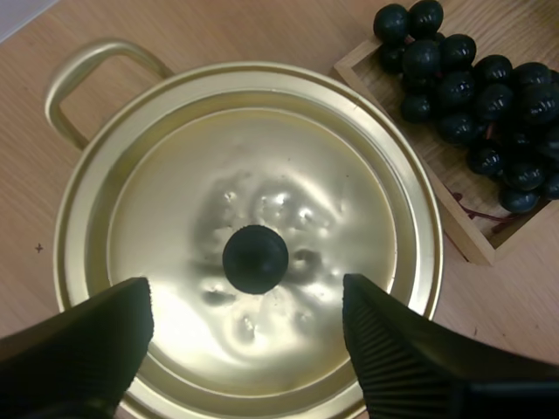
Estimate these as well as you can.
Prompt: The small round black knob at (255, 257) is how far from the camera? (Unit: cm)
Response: The small round black knob at (255, 257) sits about 12.5 centimeters away.

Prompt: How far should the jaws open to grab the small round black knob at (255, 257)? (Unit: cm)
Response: My estimate is 2.4 centimeters.

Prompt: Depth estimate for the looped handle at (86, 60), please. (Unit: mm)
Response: Approximately 131 millimeters.

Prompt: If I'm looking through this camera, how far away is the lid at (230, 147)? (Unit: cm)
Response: The depth is 15.3 centimeters.

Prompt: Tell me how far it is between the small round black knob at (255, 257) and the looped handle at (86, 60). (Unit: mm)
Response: My estimate is 101 millimeters.

